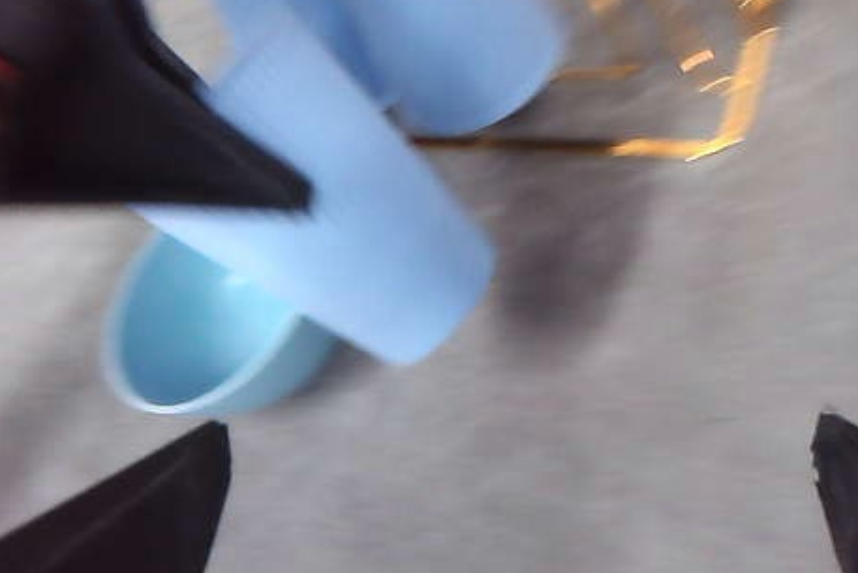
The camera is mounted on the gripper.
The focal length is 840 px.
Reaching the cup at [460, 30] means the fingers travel 2.4 cm to the left, 2.9 cm up and 23.8 cm forward.
